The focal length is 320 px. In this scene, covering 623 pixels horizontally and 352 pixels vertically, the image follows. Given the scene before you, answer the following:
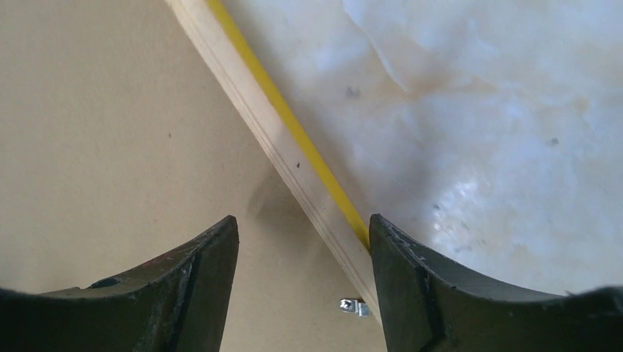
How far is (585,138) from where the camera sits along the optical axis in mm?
130

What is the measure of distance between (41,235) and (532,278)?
11.70 inches

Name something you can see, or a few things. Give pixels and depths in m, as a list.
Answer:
- clip (355,306): 0.171 m

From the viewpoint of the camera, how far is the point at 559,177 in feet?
0.444

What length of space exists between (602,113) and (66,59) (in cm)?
26.4

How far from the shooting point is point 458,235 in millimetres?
151

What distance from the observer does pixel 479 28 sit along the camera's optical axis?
0.424 feet

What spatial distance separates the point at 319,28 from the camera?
143 mm

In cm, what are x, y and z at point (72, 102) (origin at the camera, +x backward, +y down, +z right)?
(-18.4, -4.4, -14.0)

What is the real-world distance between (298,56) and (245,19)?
0.031 metres

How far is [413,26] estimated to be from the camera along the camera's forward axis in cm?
13.5

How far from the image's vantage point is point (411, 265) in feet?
0.292

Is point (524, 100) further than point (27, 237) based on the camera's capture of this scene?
No

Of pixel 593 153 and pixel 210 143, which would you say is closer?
pixel 593 153

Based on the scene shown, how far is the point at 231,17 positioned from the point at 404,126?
3.82 inches

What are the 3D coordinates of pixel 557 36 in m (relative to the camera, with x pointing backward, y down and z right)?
(-0.124, -0.056, 0.097)

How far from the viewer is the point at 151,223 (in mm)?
191

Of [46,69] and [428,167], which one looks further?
[46,69]
